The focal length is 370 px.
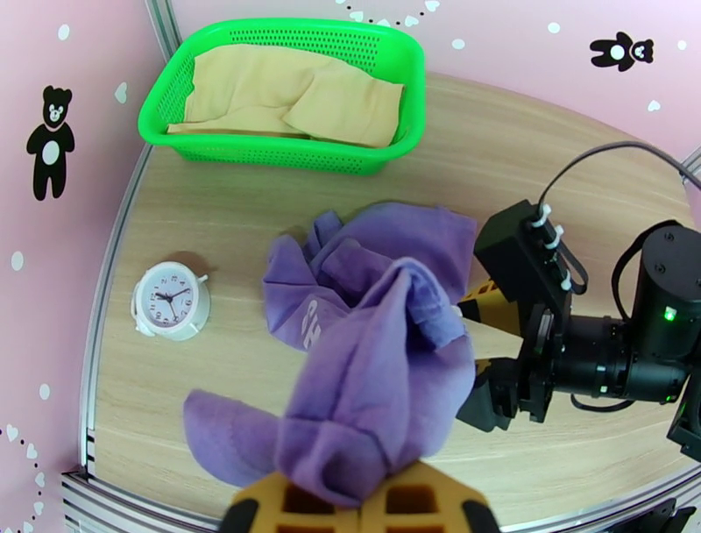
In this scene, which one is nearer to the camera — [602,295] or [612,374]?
[612,374]

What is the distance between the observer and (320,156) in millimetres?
419

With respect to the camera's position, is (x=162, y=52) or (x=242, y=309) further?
(x=162, y=52)

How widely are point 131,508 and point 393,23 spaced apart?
31.52 inches

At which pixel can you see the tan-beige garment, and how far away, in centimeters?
(288, 96), 45.9 centimeters

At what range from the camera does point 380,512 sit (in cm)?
5.9

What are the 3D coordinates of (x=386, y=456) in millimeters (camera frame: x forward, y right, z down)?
(70, 6, 38)

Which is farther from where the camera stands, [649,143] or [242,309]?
[649,143]

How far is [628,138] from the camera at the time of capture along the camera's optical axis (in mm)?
582

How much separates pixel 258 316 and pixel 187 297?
87mm

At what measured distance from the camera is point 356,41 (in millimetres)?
481

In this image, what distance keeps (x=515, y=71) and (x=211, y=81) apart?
51.4 centimetres

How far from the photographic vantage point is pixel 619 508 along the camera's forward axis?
35.4 cm

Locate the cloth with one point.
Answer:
(386,351)

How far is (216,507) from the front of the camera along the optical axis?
1.115ft

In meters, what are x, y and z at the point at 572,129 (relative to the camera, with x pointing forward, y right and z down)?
(0.560, 0.409, -0.272)

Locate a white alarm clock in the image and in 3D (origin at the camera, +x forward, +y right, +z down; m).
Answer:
[171, 303], at (0.384, -0.212, 0.034)

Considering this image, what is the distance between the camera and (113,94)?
1.317 ft

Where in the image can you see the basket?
[281, 158]

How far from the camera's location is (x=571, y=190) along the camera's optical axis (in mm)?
512

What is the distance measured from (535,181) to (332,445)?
0.554 metres
